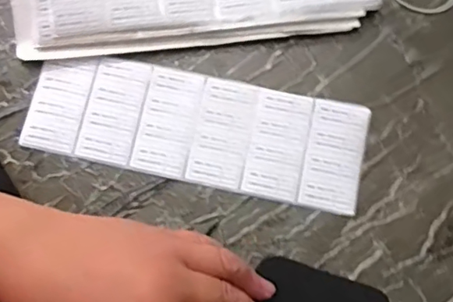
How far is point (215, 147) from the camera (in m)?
0.417
